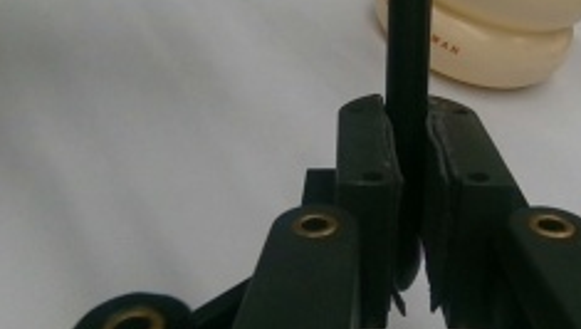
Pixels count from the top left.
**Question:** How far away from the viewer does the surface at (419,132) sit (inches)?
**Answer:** 3.8 in.

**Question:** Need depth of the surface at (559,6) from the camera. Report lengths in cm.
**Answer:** 20.7 cm.

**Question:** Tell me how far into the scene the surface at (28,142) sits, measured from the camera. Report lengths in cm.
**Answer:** 17.7 cm.

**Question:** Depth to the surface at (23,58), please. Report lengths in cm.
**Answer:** 20.4 cm.

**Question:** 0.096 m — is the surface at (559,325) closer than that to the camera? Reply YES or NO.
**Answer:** YES.

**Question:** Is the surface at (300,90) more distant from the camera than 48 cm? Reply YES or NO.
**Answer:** NO.

